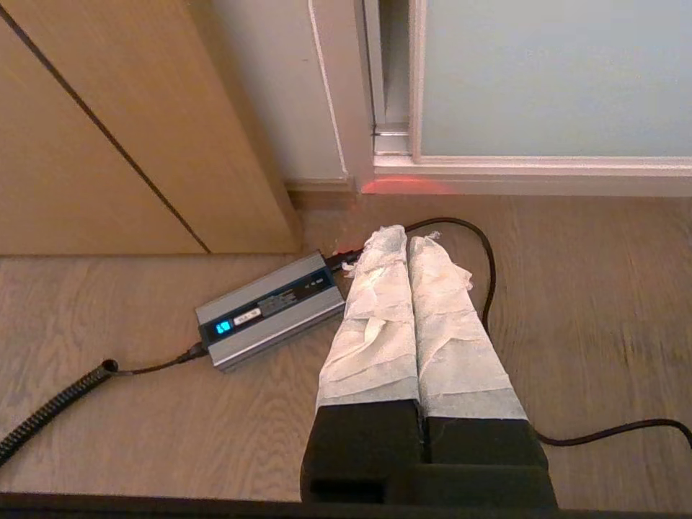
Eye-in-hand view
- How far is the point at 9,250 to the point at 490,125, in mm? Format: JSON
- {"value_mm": 835}
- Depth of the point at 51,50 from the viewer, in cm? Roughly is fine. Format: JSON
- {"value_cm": 44}
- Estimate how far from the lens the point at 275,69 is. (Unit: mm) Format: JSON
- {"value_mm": 592}
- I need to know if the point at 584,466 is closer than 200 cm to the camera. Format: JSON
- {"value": true}
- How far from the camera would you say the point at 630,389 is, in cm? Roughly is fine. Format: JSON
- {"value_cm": 66}
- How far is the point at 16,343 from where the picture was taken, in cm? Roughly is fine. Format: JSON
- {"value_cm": 81}
